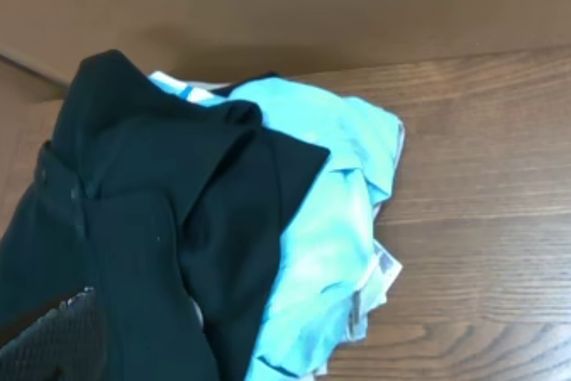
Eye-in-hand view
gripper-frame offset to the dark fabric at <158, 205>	11.8cm to the left, 10.4cm down and 18.6cm forward
